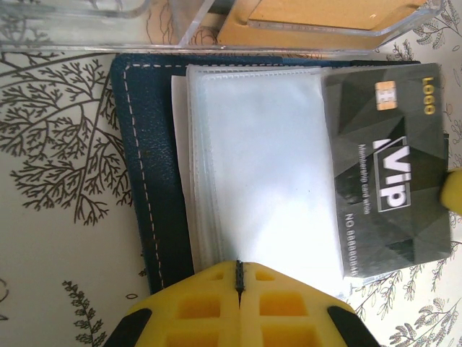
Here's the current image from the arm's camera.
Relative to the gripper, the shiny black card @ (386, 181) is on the right.
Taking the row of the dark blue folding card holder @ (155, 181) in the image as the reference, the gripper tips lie below it.
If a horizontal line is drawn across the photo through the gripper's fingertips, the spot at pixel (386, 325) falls below it.
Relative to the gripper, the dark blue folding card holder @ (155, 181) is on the left.
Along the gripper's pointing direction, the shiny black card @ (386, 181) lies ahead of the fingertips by 3 cm.
